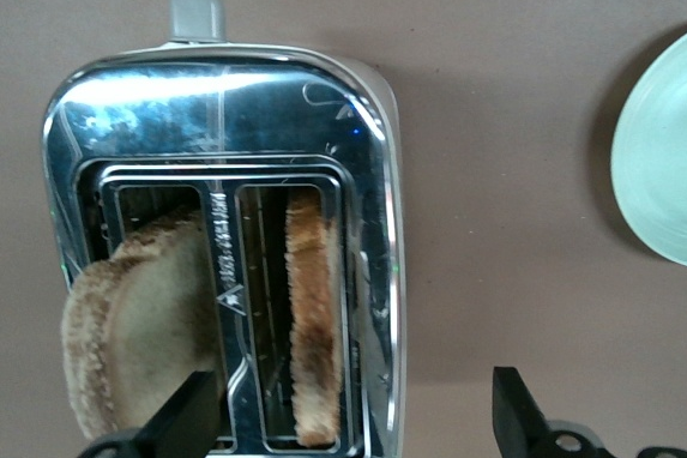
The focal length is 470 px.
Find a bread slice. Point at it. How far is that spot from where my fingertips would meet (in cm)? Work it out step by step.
Where the fingertips would meet: at (358, 379), depth ~ 16.4 cm
Bread slice: at (309, 237), depth ~ 19.8 cm
Ahead = object depth - fingertip depth = 19.8 - 16.4 = 3.4 cm
Right of the fingertips ~ -2.3 cm
Down from the fingertips ~ -4.8 cm
Total distance = sqrt(ahead**2 + right**2 + down**2) = sqrt(3.4**2 + (-2.3)**2 + (-4.8)**2) = 6.3 cm
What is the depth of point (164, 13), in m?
0.346
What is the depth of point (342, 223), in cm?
20.0
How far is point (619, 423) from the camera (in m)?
0.443
